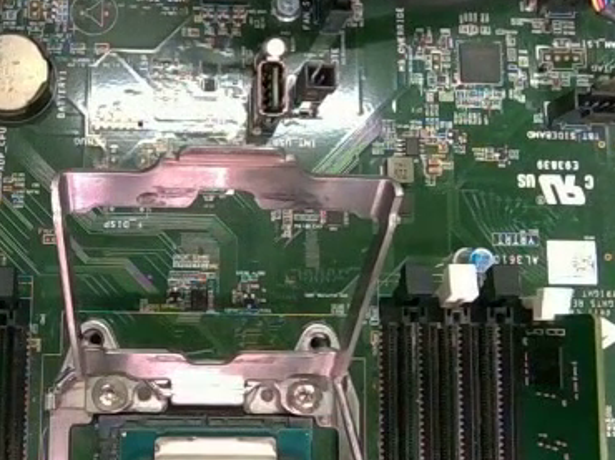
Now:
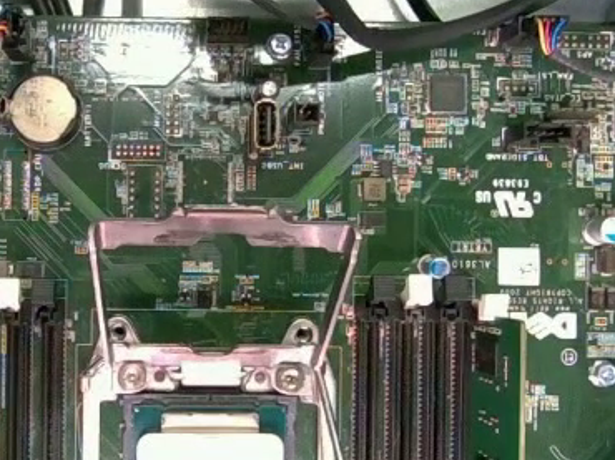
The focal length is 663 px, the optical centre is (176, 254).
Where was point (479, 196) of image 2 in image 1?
[522, 180]
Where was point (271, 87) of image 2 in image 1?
[278, 45]
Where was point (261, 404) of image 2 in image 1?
[273, 427]
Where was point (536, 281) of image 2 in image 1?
[593, 280]
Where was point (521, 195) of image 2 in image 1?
[570, 178]
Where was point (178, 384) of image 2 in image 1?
[167, 403]
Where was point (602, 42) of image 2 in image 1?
out of view
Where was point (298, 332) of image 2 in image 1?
[312, 341]
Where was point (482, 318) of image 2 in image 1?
[539, 317]
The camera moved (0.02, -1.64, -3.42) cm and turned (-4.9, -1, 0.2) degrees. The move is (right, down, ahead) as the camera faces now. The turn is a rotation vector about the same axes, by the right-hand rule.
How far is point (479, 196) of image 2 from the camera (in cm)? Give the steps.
Match in image 1: (522, 180)
Lens distortion: small
Corrected for the turn = (522, 180) rotated by (4.9, 1, -0.2) degrees = (541, 120)
Shift in y = 120 − 196 = -76 px
Pixels from centre = 120 − 254 = -134 px
Depth = (focal length × move down − pixels from centre × move ahead) / shift = (663 × (-1.64) − (-134) × (-3.42)) / (-76) = (-1087.32 − 458.28) / (-76) = -1545.6 / (-76) = 20.3 cm
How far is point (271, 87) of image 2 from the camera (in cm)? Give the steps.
Match in image 1: (278, 45)
Lens distortion: small
Corrected for the turn = (278, 45) rotated by (4.9, 1, -0.2) degrees = (292, -20)
Shift in y = -20 − 87 = -107 px
Pixels from centre = -20 − 254 = -274 px
Depth = (focal length × move down − pixels from centre × move ahead) / shift = (663 × (-1.64) − (-274) × (-3.42)) / (-107) = (-1087.32 − 937.08) / (-107) = -2024.4 / (-107) = 18.9 cm
